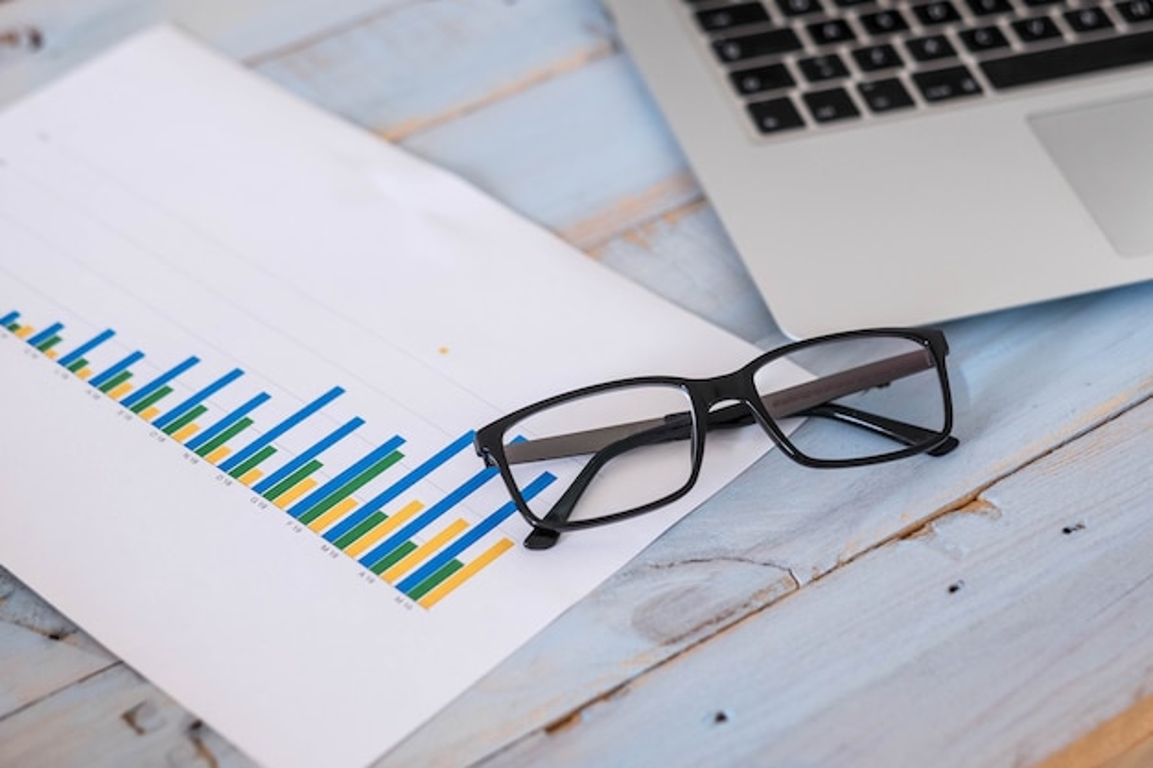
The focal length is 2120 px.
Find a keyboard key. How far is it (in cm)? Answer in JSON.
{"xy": [757, 45], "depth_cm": 69.4}
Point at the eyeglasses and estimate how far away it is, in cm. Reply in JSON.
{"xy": [678, 417], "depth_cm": 59.8}
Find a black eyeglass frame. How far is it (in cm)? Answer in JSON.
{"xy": [735, 417], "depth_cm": 60.2}
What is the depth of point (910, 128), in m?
0.67
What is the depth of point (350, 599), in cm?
56.0
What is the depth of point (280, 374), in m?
0.62
